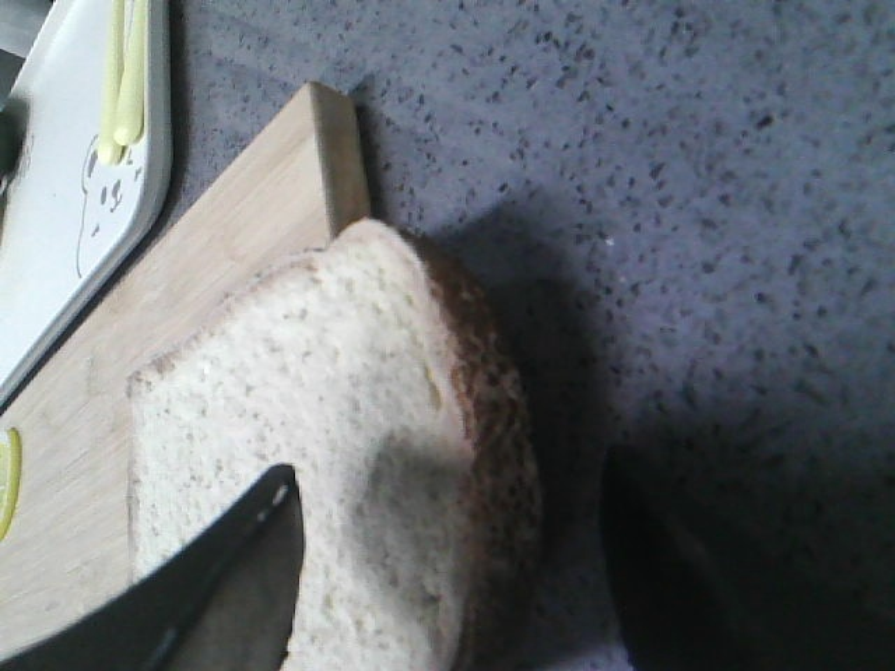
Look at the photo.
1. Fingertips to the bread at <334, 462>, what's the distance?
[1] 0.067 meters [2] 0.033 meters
2
